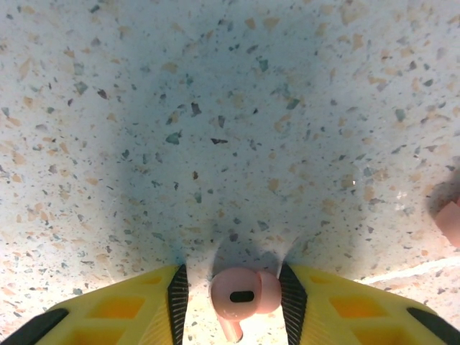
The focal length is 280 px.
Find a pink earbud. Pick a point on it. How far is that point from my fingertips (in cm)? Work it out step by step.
Where the fingertips would meet: at (235, 279), depth ≈ 9.3 cm
Pink earbud: at (243, 292), depth ≈ 7.8 cm
Ahead = object depth − fingertip depth = 7.8 − 9.3 = -1.5 cm
Right of the fingertips ≈ 0.2 cm
Down from the fingertips ≈ -0.2 cm
Straight-line distance = √(ahead² + right² + down²) = √((-1.5)² + 0.2² + (-0.2)²) = 1.5 cm
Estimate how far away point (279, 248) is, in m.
0.086
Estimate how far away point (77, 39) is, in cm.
6.7
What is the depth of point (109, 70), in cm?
6.9
